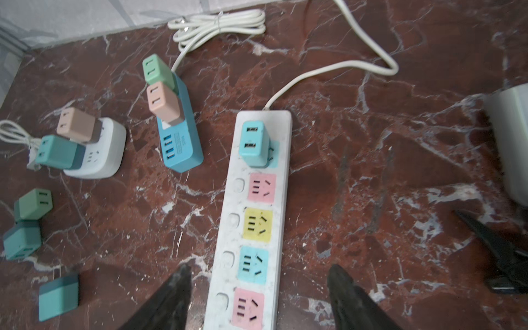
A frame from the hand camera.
What planar move lines the claw up with the white power strip located at (x=242, y=298), no forward motion?
Left by 14 millimetres, down by 129 millimetres
gripper-frame offset to the white socket block located at (x=277, y=118)?
Right by 31 millimetres, up by 27 millimetres, forward by 193 millimetres
Can you confirm the teal plug located at (x=59, y=154) lies to the right of the end effector? (Y/N)
N
What is the remaining forward travel for the fingers to reach the teal plug located at (x=59, y=154)?
206 millimetres
In the direction the gripper is pointing, how far off is the white power strip located at (x=242, y=298)?
62 millimetres
